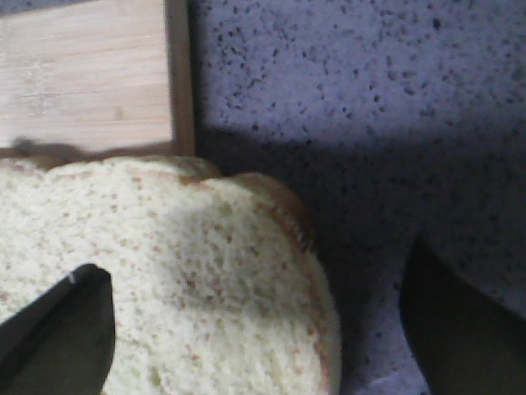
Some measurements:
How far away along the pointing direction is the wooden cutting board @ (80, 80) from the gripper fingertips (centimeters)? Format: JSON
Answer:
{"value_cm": 8.0}
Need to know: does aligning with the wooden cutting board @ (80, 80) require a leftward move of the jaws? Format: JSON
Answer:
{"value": true}
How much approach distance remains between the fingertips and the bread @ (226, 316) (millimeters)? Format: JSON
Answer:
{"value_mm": 24}
